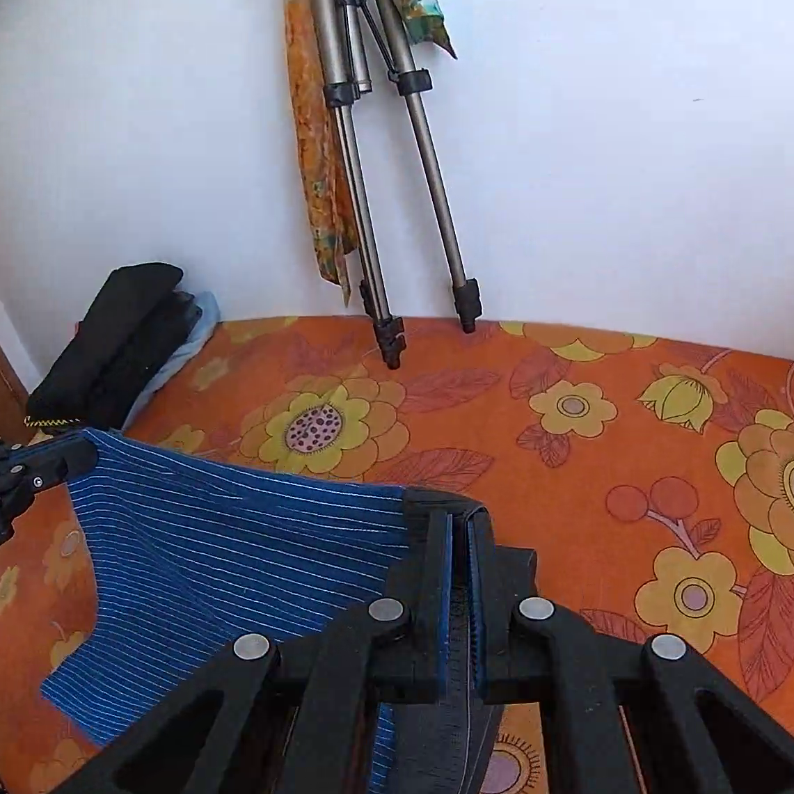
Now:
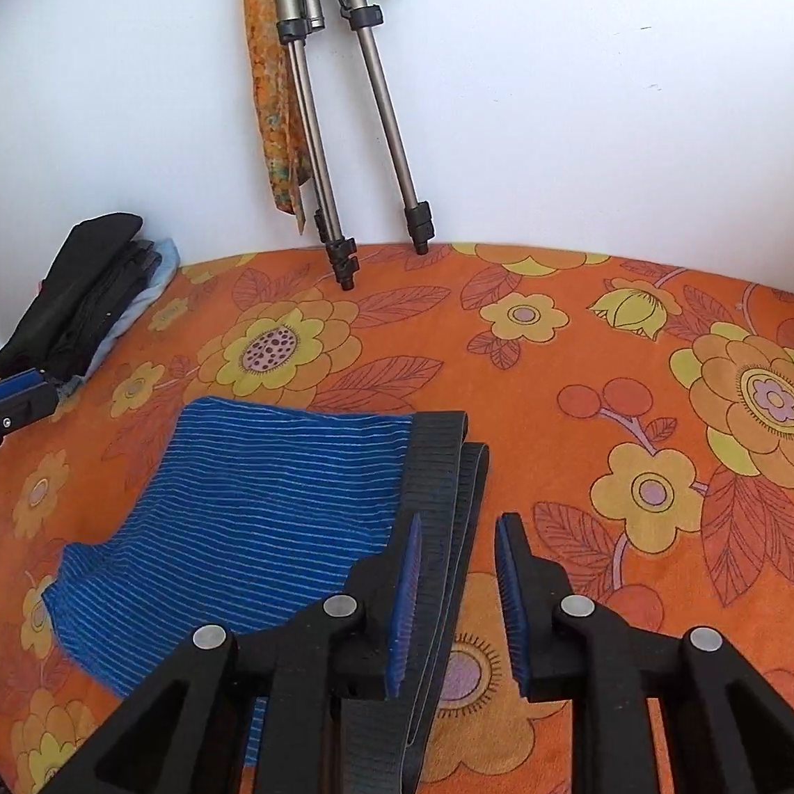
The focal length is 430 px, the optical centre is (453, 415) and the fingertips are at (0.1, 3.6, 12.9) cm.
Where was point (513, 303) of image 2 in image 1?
[562, 393]
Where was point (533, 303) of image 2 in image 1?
[582, 393]
